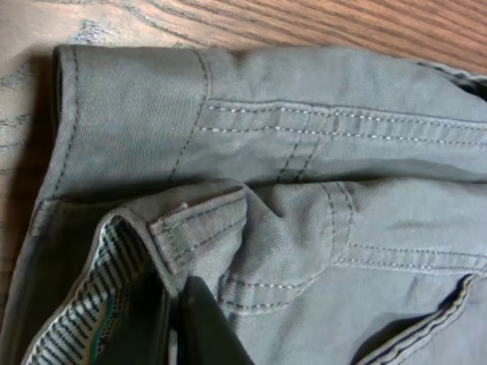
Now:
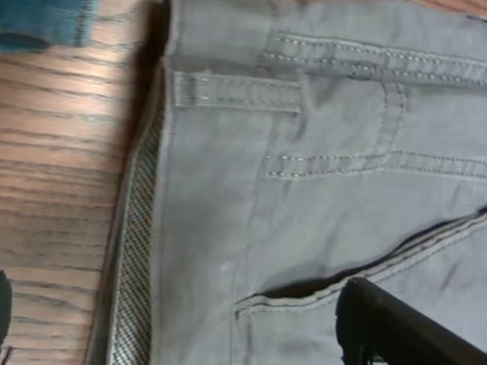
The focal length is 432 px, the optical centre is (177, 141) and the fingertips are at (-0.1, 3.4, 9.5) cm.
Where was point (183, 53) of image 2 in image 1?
[83, 138]
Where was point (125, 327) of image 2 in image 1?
out of view
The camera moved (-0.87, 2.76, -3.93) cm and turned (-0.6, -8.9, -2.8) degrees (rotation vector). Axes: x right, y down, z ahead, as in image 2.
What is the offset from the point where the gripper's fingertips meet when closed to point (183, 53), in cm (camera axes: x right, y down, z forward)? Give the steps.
Same point in image 1: (83, 138)
Lens distortion: small
With the camera's turn undone = (83, 138) rotated by (0.6, 8.9, 2.8) degrees = (152, 131)
Disparity in y = 131 - 53 = 78 px
Pixels from centre = 131 - 141 = -10 px
Depth = (focal length * move down - pixels from centre * move ahead) / disparity = (432 * 2.76 - (-10) * (-3.93)) / 78 = (1192.32 - 39.3) / 78 = 1153.02 / 78 = 14.8 cm
Right of the camera = (x - centre x) * depth / focal length = (183 - 177) * 14.8 / 432 = 0.2 cm
Down from the camera = (y - centre y) * depth / focal length = (53 - 141) * 14.8 / 432 = -3.0 cm
Offset = (right, down, depth) - fingertips = (0.2, -3.0, 14.8) - (-0.1, 3.4, 9.5) = (0.3, -6.4, 5.3) cm
Between the fingers? no
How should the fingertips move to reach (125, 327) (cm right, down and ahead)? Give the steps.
Same point in image 1: out of view, so can't triangulate
Estimated depth: about 16.2 cm
Right of the camera = (x - centre x) * depth / focal length = (125 - 177) * 16.2 / 432 = -1.9 cm
Down from the camera = (y - centre y) * depth / focal length = (327 - 141) * 16.2 / 432 = 7.0 cm
Offset = (right, down, depth) - fingertips = (-1.9, 7.0, 16.2) - (-0.1, 3.4, 9.5) = (-1.8, 3.6, 6.7) cm
Between the fingers? no
